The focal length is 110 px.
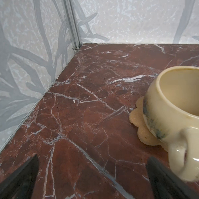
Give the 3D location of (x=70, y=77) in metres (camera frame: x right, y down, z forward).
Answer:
(-0.091, -0.064, 0.344)

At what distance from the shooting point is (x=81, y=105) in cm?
27.1

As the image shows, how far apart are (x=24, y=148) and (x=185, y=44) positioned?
52.1 centimetres

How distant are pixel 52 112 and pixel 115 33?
0.381 metres

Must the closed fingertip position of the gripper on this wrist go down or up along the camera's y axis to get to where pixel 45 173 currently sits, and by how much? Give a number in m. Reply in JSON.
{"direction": "down", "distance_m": 0.068}

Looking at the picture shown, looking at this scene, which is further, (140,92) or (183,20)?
(183,20)

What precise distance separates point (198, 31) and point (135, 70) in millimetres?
257

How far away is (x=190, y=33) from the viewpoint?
39.3cm

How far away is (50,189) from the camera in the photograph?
0.568 ft

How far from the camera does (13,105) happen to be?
291 millimetres

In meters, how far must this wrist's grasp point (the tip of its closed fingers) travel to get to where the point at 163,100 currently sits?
0.105

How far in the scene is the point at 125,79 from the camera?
31.0 centimetres

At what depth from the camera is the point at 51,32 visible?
1.254ft

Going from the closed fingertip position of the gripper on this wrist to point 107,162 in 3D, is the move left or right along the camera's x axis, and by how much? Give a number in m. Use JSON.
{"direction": "right", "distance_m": 0.020}

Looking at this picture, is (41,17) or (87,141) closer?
(87,141)

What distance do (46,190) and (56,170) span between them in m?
0.029

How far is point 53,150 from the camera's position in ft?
0.688

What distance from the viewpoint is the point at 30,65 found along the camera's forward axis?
32.5cm

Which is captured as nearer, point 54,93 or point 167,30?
point 54,93

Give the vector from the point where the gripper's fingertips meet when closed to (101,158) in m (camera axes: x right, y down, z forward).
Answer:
(0.009, 0.045, 0.100)

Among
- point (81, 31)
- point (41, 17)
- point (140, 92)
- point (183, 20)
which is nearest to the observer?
point (140, 92)

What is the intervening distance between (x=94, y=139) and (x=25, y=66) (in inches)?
10.91

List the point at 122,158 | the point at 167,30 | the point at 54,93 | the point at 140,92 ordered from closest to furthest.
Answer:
the point at 122,158, the point at 140,92, the point at 54,93, the point at 167,30

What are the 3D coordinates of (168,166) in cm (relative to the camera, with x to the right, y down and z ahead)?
(10.4, 9.6, 17.8)

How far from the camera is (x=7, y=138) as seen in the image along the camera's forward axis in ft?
0.940

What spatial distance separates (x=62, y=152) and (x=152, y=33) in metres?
0.466

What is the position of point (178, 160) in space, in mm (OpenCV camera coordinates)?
(97, 71, 145)
